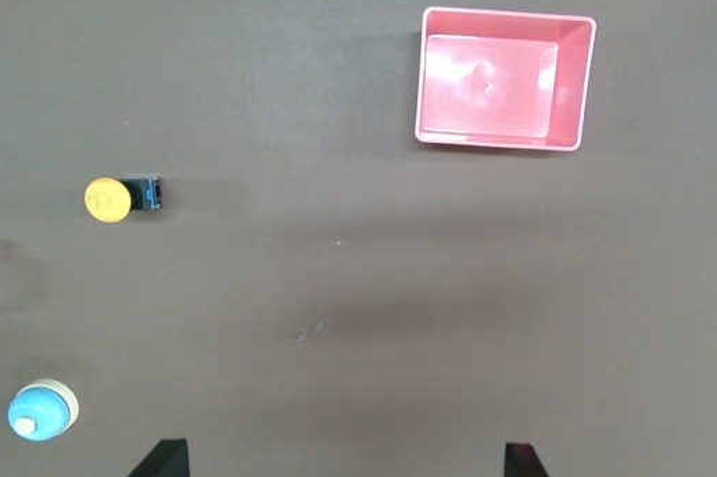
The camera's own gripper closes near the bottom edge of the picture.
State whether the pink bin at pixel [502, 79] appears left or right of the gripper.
right
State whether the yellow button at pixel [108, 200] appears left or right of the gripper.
left
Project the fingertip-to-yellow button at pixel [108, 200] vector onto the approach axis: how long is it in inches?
around 12.4 inches
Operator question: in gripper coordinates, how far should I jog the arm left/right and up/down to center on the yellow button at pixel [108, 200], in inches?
left by 9.0 inches, then up by 3.0 inches
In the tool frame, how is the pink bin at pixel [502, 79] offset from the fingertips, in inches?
right by 4.9 inches, then up by 7.6 inches, then forward by 14.8 inches
